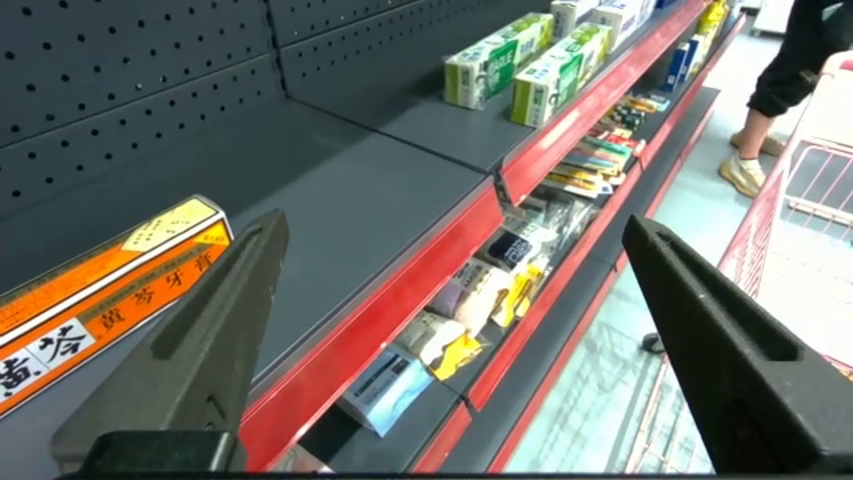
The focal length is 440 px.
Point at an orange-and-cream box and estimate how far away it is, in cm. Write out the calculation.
Pixel: (99, 300)
Edges: (75, 259), (125, 335)
Span in pixels = sqrt((125 - 75)**2 + (335 - 259)**2) = 91 px
Actual span ~ 5.6 cm
Distance from the camera = focal length * actual span / span in pixels = 440 * 5.6 / 91 = 27.1 cm
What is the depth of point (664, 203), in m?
1.832
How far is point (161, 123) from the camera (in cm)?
45.6
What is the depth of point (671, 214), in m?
1.805
